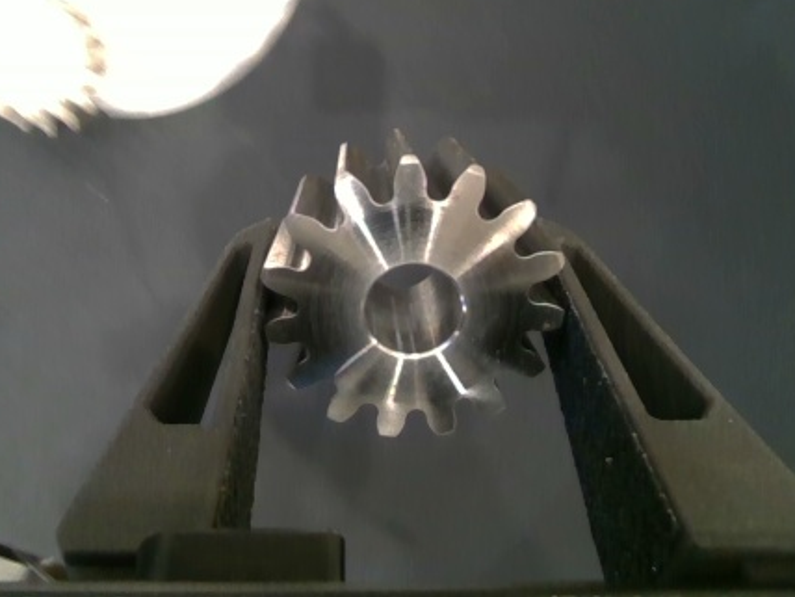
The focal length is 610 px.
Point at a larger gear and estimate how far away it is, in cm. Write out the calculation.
Location: (454, 311)
Edges: (277, 238), (529, 345)
Span in the image = √((529 - 277)² + (345 - 238)²) = 274 px
True span ≈ 4.7 cm
Distance = focal length × true span / span in the image = 610 × 4.7 / 274 = 10.5 cm
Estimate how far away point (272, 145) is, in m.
0.232
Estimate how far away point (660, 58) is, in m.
0.226
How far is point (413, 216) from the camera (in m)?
0.094
